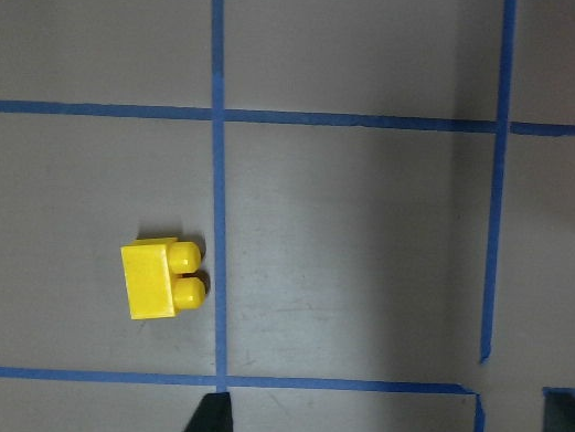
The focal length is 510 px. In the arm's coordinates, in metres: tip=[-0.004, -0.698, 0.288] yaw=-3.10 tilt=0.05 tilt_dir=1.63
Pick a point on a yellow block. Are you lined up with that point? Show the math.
Yellow block: at (156, 263)
Going straight down, the gripper lands at: (365, 228)
Offset right in the image ≈ -0.175 m
Offset up in the image ≈ -0.022 m
Image right, in the arm's axes = (cos(yaw), sin(yaw)) = (cos(-3.10), sin(-3.10)) = (-0.999, -0.042)
Image up, in the arm's axes = (-sin(yaw), cos(yaw)) = (0.042, -0.999)
Move = offset right * image right + offset up * image up = -0.175 * (-0.999, -0.042) + (-0.022) * (0.042, -0.999) = (0.174, 0.029) m
Goal = tip + move = (-0.004, -0.698) + (0.174, 0.029) = (0.170, -0.669) m
Distance to move = sqrt(0.174^2 + 0.029^2) = 0.176 m
Lined up (within 0.02 m)? 0.176 >= 0.02, so no
